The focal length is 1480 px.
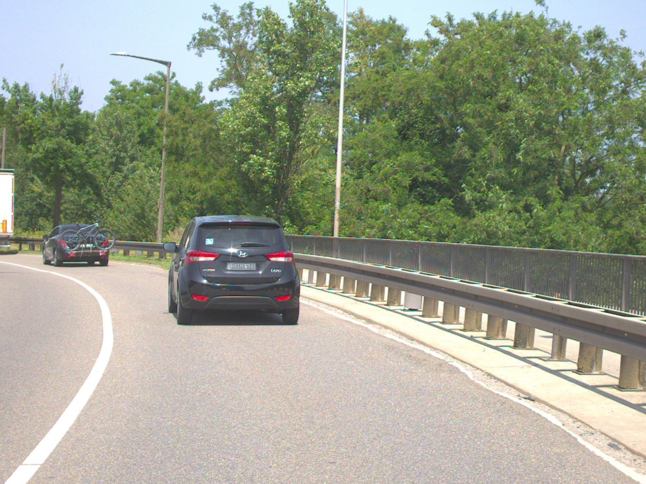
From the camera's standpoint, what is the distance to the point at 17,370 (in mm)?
14945

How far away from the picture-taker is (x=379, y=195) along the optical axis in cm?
4236

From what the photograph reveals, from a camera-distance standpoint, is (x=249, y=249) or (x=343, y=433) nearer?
(x=343, y=433)

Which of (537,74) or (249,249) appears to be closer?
(249,249)

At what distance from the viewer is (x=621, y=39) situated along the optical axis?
44.3 meters

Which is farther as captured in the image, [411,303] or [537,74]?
[537,74]

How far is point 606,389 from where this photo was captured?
12.8m

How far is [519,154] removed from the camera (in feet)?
138

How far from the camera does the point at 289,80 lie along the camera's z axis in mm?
57075

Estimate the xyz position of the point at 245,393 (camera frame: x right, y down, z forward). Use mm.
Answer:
(-679, 1323, 12984)

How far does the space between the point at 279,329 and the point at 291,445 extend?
10.5 meters

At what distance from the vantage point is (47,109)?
68.4m

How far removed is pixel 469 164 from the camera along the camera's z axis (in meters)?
43.9

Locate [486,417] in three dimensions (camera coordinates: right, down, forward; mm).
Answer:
(1298, 1386, 11715)

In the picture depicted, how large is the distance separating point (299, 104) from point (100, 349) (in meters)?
33.5

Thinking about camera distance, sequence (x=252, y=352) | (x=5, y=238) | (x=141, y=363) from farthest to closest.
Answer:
(x=5, y=238) → (x=252, y=352) → (x=141, y=363)

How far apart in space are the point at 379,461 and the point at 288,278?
11333 millimetres

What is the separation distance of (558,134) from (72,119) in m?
30.4

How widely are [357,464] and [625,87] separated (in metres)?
35.9

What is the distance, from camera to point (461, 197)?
4224cm

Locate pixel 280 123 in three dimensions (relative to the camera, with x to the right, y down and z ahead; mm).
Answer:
(-1449, -4060, 50789)

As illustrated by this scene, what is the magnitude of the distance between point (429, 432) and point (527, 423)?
82 centimetres

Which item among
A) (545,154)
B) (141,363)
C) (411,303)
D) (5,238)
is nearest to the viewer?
(141,363)
